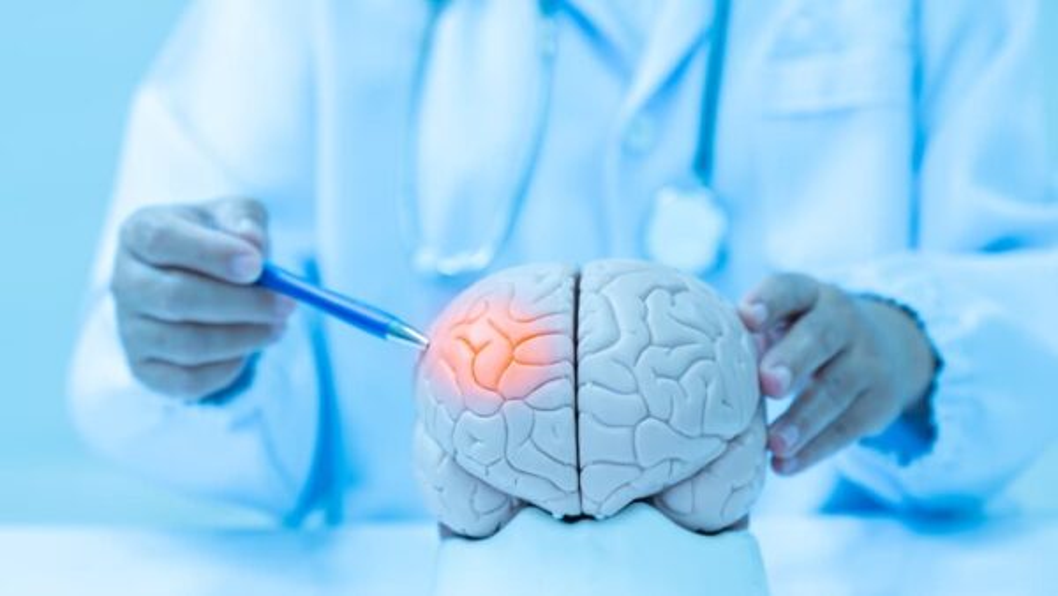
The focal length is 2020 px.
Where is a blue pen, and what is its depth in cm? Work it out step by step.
Pixel: (341, 307)
Edges: (261, 272), (429, 342)
Apparent span = √((429 - 261)² + (342 - 272)²) = 182 px
True span ≈ 7.6 cm
Depth = focal length · true span / apparent span = 2020 · 7.6 / 182 = 84.4 cm
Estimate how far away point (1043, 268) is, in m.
1.01
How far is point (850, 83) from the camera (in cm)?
105.4
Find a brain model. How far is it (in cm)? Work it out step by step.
Pixel: (588, 399)
Edges: (418, 399), (757, 399)
Apparent span = 757 - 418 = 339 px
True span ≈ 12.9 cm
Depth = focal length · true span / apparent span = 2020 · 12.9 / 339 = 76.9 cm
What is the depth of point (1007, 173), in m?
1.08
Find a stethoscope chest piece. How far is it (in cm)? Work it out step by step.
Pixel: (686, 228)
Edges: (683, 182), (690, 272)
Apparent span = √((690 - 683)² + (272 - 182)²) = 90 px
True span ≈ 4.6 cm
Depth = focal length · true span / apparent span = 2020 · 4.6 / 90 = 103.2 cm
